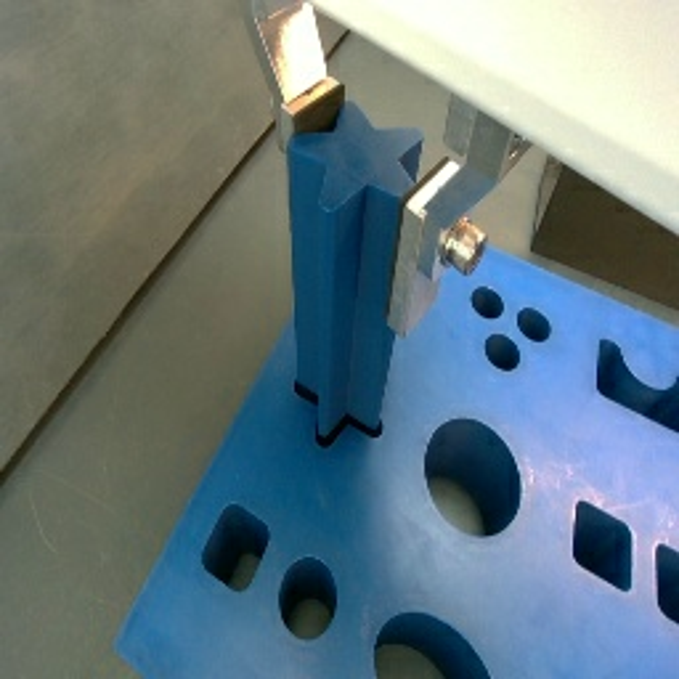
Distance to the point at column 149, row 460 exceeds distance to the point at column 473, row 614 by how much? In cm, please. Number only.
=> 8.0
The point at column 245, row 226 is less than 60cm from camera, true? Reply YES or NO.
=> YES
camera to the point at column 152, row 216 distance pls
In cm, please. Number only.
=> 30.5
